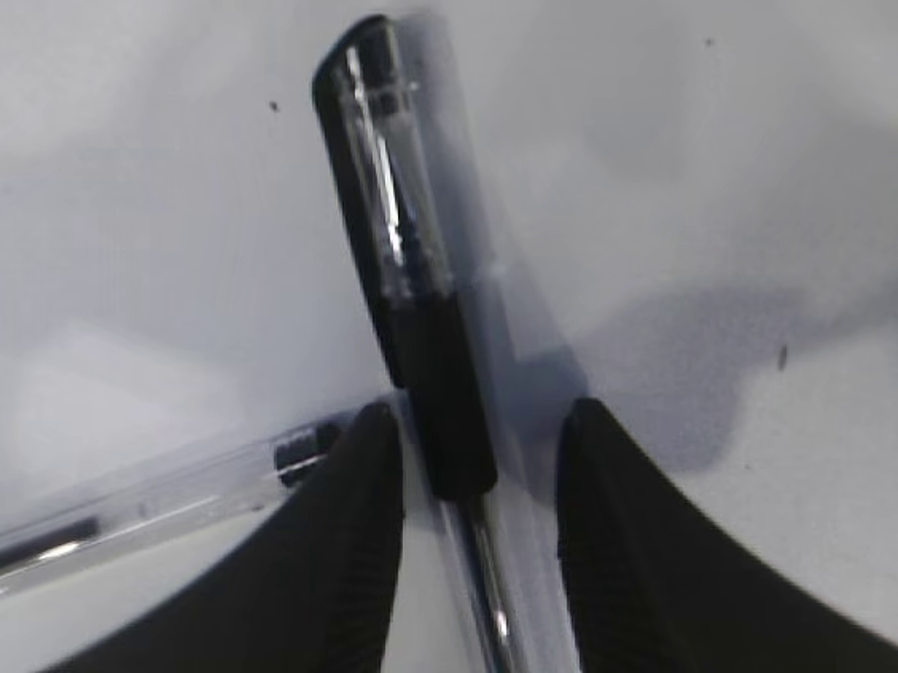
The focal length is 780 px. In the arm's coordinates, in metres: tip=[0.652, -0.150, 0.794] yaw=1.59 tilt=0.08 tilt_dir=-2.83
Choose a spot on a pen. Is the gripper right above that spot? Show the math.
Pen: at (362, 88)
Spot straight below the gripper: (476, 425)
Gap right in the picture: about -0.015 m
Gap up in the picture: about 0.052 m
Picture right, in the arm's axes = (cos(yaw), sin(yaw)) = (cos(1.59), sin(1.59)) = (-0.019, 1.000)
Picture up, in the arm's axes = (-sin(yaw), cos(yaw)) = (-1.000, -0.019)
Move = gap right * picture right + gap up * picture up = -0.015 * (-0.019, 1.000) + 0.052 * (-1.000, -0.019) = (-0.052, -0.016) m
Goal = tip + move = (0.652, -0.150) + (-0.052, -0.016) = (0.600, -0.166) m
Distance to move = sqrt((-0.052)^2 + (-0.016)^2) = 0.054 m
Lined up (within 0.02 m)? 0.054 >= 0.02, so no
